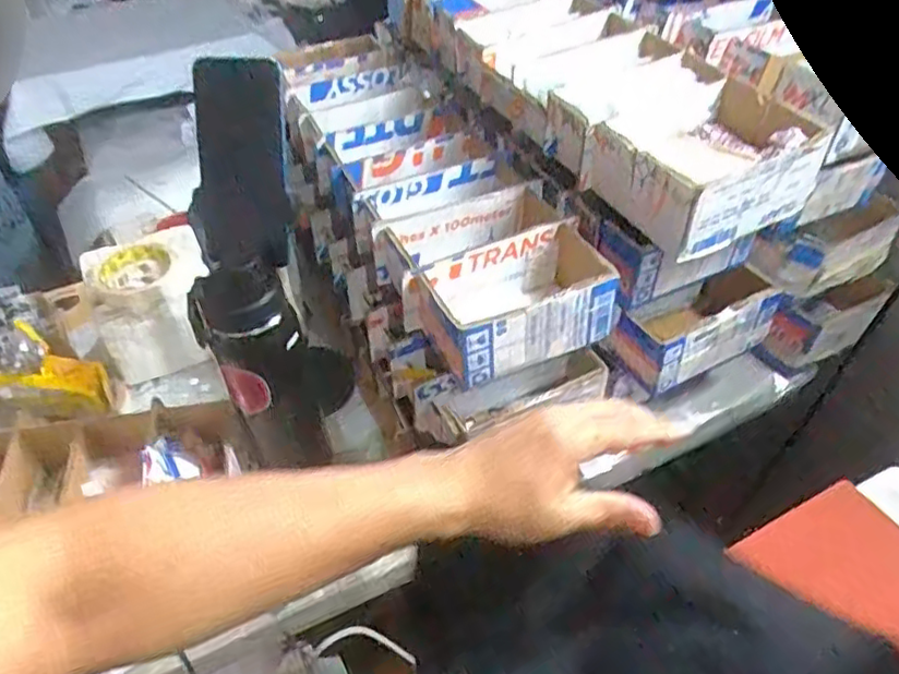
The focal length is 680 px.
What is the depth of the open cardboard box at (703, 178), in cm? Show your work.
Edge pixels: (612, 209), (829, 133)
Physical span ≈ 21.2 cm
Span in pixels = √((829 − 612)² + (209 − 133)²) = 230 px
Distance from the camera = focal length × physical span / span in pixels = 680 × 21.2 / 230 = 62.7 cm
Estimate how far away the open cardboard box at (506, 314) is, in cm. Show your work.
Edge pixels: (426, 335), (614, 267)
Physical span ≈ 17.9 cm
Span in pixels = √((614 − 426)² + (335 − 267)²) = 200 px
Distance from the camera = focal length × physical span / span in pixels = 680 × 17.9 / 200 = 60.9 cm
